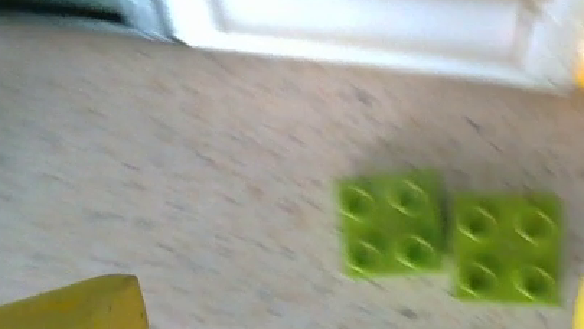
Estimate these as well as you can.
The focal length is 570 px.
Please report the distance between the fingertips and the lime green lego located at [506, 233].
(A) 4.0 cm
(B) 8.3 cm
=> B
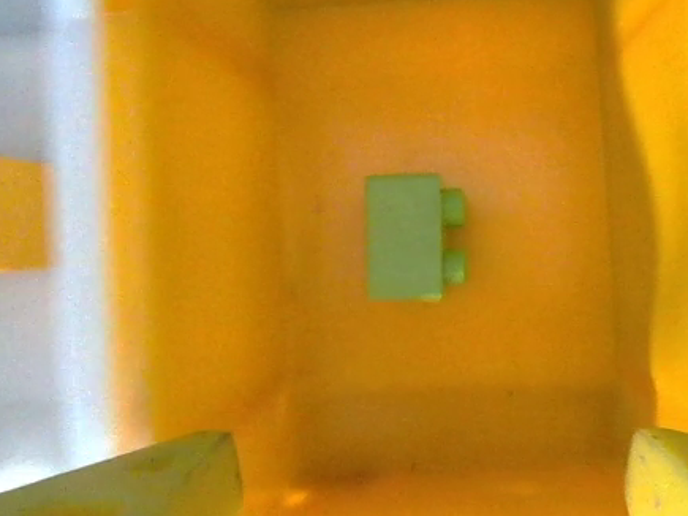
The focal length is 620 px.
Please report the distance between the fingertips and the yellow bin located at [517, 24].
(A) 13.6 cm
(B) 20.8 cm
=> A
